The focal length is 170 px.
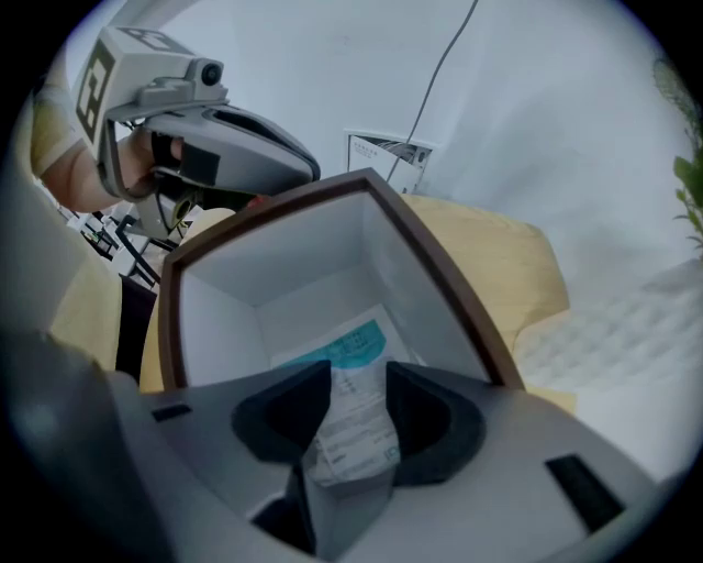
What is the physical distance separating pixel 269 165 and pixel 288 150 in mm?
18

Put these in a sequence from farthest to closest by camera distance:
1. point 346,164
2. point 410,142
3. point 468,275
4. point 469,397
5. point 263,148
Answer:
point 346,164 → point 410,142 → point 468,275 → point 263,148 → point 469,397

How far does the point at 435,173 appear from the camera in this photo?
0.501m

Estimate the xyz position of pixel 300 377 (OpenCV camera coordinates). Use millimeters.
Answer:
(-27, 47, 71)

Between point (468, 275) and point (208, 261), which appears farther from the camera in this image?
point (468, 275)

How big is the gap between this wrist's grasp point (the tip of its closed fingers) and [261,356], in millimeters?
72

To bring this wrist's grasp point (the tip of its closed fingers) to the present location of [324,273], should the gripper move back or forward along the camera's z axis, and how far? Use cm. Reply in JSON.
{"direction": "forward", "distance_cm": 3.2}

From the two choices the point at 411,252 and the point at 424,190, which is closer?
the point at 411,252

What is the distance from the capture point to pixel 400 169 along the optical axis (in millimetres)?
417

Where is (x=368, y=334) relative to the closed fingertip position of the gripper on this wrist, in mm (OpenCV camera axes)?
(17, -9, 20)

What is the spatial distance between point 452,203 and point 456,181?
0.415 m

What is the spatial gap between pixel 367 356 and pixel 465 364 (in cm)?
7.2

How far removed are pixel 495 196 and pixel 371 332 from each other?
456 mm

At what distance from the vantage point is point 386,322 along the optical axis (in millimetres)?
130

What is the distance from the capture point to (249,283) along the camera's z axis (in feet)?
0.346

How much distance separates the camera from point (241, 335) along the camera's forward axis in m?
0.102

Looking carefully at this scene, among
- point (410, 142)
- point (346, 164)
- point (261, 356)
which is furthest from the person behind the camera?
point (346, 164)

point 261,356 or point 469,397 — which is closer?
point 469,397

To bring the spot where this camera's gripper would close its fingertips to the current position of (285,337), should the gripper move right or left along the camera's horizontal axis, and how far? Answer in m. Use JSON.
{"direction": "left", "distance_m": 0.052}

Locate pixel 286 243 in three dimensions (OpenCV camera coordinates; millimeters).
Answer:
(-42, -22, 94)

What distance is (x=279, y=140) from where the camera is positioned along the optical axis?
8.6 centimetres

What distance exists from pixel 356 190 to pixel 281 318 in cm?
11.5

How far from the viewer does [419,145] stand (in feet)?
1.483

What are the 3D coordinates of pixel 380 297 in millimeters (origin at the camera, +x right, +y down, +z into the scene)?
(21, 15, 138)

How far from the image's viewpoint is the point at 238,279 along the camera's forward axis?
0.098 metres

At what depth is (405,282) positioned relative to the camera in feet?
0.292

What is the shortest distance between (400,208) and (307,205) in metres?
0.047
